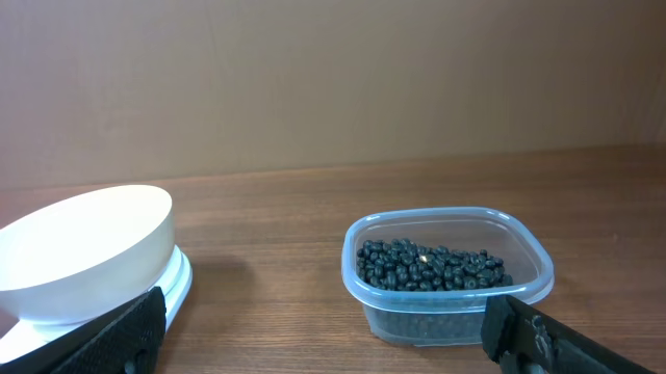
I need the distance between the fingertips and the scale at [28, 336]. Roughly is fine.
About 37 centimeters.
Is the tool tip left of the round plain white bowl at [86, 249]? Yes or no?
No.
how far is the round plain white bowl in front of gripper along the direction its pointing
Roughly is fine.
I'd say 23 centimeters.
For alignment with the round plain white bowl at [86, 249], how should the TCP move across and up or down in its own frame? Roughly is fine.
The gripper should go 27 centimeters left and 15 centimeters down.
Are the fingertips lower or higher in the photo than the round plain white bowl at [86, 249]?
In the photo, the fingertips appear lower than the round plain white bowl at [86, 249].
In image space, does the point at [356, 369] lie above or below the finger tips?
In the photo, the point at [356, 369] is below the finger tips.
